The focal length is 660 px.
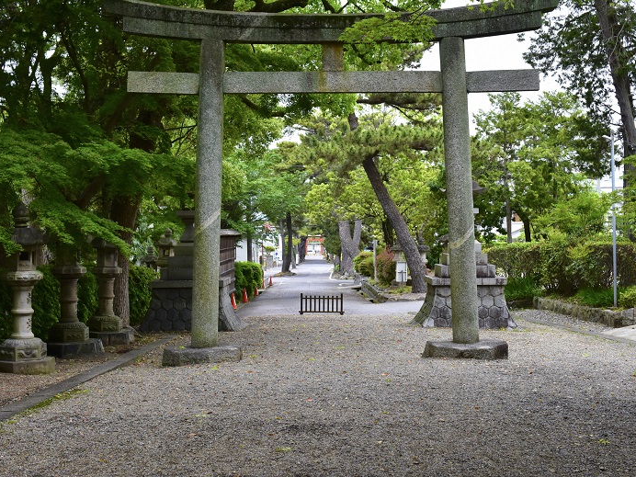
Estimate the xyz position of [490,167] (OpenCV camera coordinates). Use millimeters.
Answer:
(7622, -3130, 28978)

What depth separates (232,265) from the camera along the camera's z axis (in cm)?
1590

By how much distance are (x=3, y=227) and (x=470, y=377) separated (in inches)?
228

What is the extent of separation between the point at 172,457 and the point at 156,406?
1602 millimetres

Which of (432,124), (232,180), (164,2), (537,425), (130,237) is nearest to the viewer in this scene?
(537,425)

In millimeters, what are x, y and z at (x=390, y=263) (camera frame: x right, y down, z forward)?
(3178, 1092, 28904)

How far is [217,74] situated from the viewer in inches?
331

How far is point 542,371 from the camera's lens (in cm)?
720

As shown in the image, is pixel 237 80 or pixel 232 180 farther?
pixel 232 180

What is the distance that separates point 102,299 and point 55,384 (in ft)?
13.3

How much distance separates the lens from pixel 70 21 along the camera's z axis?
32.0ft

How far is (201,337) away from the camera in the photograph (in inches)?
326

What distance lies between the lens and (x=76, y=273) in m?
9.60

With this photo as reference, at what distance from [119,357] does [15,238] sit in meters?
2.26

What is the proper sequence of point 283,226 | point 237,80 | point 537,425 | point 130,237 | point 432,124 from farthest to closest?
point 283,226
point 432,124
point 130,237
point 237,80
point 537,425

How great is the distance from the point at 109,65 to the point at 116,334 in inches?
185

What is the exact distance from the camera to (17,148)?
25.4 feet

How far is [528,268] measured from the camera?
19.7m

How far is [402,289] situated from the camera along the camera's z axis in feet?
86.6

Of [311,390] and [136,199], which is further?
[136,199]

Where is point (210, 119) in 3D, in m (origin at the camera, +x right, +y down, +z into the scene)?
(-1.36, -1.51, 8.31)

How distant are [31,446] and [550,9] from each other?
733 centimetres
